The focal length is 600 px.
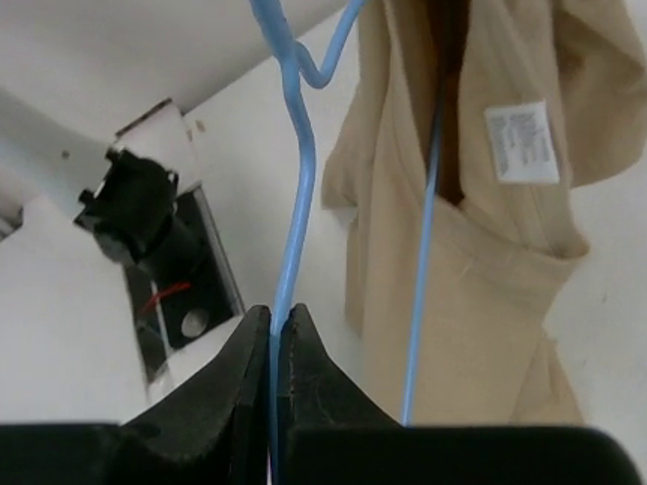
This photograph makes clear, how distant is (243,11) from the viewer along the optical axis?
766 mm

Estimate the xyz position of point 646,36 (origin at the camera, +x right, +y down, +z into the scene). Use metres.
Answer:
(0.291, -0.186, 0.540)

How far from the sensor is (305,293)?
1.793 ft

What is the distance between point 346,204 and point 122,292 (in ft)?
0.912

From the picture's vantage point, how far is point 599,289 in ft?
1.416

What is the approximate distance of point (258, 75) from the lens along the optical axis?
0.779 meters

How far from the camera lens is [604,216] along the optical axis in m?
0.461

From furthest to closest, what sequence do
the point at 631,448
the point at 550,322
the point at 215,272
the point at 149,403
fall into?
the point at 215,272 → the point at 149,403 → the point at 550,322 → the point at 631,448

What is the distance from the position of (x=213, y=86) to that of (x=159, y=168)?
1.057ft

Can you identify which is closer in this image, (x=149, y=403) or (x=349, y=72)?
(x=149, y=403)

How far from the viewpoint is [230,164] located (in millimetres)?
700

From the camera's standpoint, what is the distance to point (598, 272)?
43.9 centimetres

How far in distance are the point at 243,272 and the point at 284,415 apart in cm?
51.8

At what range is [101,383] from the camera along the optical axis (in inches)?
23.49

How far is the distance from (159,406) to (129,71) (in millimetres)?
765

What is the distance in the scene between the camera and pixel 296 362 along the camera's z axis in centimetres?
10.2

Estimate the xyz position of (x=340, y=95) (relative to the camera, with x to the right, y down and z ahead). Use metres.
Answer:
(0.019, -0.169, 0.683)

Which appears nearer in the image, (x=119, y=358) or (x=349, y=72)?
(x=119, y=358)

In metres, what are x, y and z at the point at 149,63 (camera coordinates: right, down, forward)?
(-0.230, -0.236, 0.771)

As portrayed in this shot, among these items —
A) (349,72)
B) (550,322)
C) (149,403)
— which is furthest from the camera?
(349,72)

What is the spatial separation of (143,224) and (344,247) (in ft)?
0.605

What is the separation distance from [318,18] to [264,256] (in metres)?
0.386

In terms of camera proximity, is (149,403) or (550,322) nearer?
(550,322)
